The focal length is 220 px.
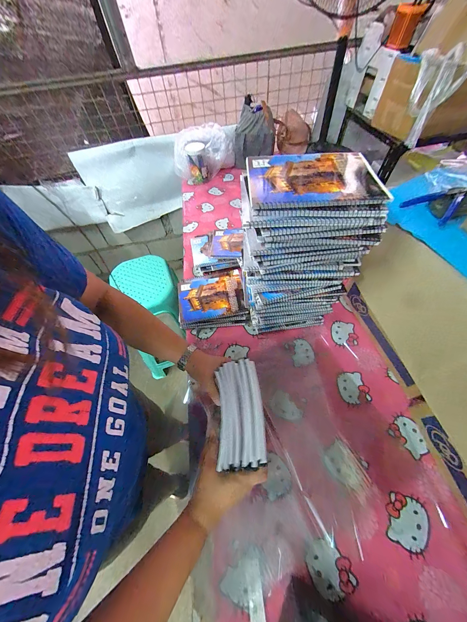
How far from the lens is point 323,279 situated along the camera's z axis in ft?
1.565

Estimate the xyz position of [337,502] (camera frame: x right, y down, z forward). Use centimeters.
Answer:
(20.1, 37.1, 42.7)

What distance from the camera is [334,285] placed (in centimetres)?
50.2

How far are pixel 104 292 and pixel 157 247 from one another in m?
1.281

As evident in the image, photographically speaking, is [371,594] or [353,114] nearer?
[371,594]

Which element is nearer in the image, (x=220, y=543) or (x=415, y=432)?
(x=220, y=543)

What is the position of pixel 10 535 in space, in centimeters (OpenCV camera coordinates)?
(-14.6, 14.7, 14.5)

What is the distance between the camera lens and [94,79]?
98.4cm

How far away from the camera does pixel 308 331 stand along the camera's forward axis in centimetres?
64.7

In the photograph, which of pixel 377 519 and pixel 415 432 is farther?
pixel 415 432

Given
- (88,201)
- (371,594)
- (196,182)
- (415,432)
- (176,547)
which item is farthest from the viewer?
(88,201)

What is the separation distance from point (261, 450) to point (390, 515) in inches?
13.29

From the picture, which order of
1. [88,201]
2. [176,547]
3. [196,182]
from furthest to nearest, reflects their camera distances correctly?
[88,201] → [196,182] → [176,547]

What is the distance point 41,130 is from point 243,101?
3.212 feet

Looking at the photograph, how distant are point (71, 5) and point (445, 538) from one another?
1971 mm

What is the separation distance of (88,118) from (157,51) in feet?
2.036

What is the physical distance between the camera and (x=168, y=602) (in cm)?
25.5

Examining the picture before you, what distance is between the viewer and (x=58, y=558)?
0.158 meters

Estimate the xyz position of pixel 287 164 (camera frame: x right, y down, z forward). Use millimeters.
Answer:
(96, -262, 392)

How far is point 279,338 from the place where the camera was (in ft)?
2.116

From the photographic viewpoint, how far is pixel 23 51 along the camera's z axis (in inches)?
35.83

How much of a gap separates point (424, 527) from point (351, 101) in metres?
1.671

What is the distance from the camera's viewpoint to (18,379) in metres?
0.180
